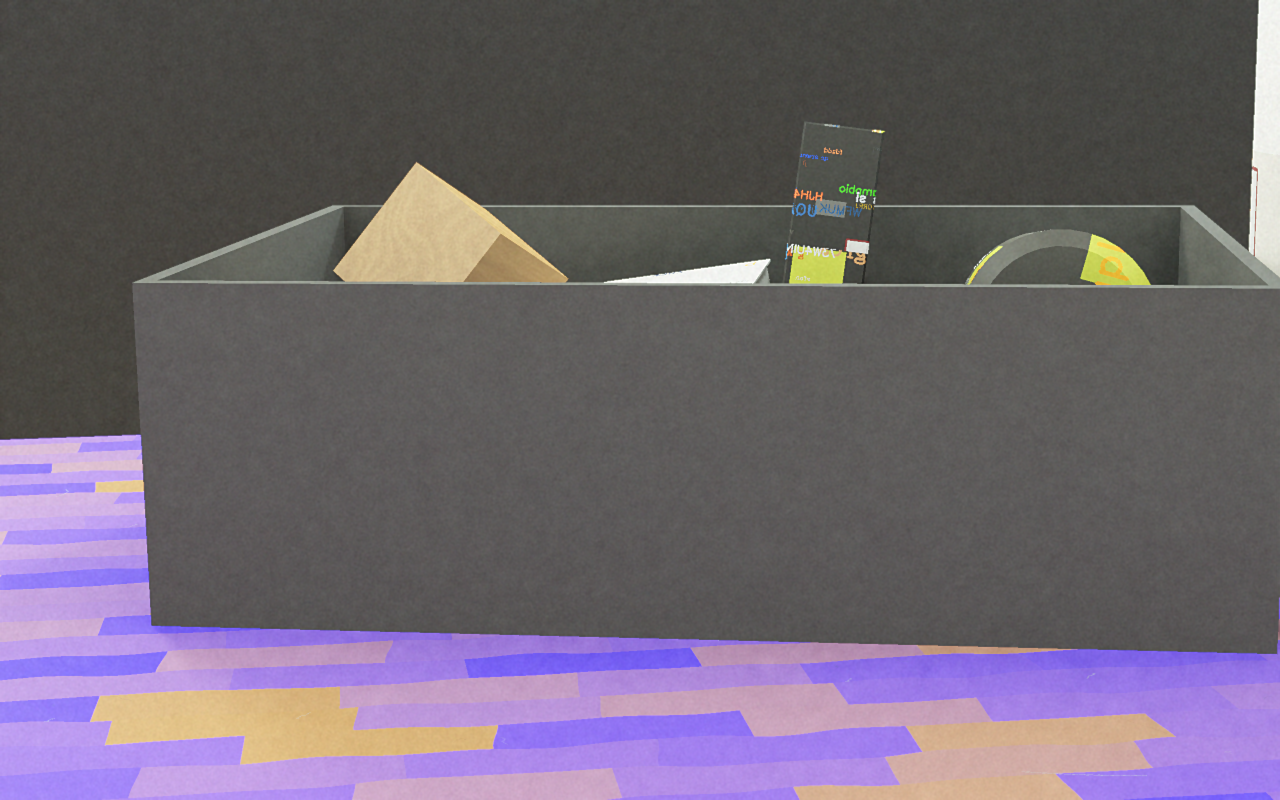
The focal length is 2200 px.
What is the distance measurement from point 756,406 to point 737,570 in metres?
0.056

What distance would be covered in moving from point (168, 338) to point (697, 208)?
11.71 inches

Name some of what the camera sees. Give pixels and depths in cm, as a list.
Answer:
- box (833, 204): 85.1 cm

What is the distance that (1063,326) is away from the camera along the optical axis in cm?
70.6

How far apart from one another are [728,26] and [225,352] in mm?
751

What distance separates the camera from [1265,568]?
28.06 inches

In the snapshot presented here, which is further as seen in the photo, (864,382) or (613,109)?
(613,109)

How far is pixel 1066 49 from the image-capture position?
4.794 feet

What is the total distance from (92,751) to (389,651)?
121 mm

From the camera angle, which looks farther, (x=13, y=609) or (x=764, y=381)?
(x=13, y=609)

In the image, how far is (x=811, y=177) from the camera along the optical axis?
85.1cm

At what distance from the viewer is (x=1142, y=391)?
70.7 centimetres

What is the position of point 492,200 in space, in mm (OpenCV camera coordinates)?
(-96, -130, 1433)

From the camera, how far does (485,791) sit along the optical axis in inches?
23.79

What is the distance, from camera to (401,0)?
1403 mm

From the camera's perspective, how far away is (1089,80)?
4.813 ft

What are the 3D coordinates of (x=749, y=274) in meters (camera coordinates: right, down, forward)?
(0.045, -0.052, 0.911)
